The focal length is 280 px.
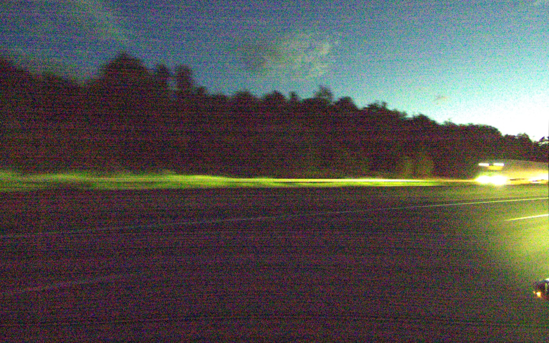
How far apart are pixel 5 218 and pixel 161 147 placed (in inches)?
1412

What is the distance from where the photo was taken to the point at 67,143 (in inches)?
1432

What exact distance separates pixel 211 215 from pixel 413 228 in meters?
6.07

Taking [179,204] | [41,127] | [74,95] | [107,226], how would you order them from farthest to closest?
[74,95]
[41,127]
[179,204]
[107,226]

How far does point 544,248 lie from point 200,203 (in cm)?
891

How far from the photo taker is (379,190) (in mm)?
13794

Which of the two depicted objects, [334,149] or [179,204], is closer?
[179,204]

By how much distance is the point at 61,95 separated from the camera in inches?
1617

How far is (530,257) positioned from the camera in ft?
17.0

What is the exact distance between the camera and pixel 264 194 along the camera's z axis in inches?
419

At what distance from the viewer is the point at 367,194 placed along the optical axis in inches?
527

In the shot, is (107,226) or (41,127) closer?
(107,226)

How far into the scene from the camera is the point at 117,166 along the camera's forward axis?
30.5m

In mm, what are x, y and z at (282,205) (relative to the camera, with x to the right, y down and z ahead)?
(231, 1178, 10839)

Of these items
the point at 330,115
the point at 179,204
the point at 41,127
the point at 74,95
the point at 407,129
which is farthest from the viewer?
the point at 407,129

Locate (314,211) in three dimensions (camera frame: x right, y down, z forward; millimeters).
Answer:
(1444, 1371, 10696)

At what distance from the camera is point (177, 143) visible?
41.6 m

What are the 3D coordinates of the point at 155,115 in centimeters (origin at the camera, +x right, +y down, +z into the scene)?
(-1897, -876, 4412)

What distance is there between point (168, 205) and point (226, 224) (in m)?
2.39

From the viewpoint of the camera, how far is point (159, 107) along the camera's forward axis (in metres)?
43.4

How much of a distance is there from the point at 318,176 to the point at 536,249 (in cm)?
3541

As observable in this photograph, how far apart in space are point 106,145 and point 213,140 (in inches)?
603

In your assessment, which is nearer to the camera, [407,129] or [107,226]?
[107,226]
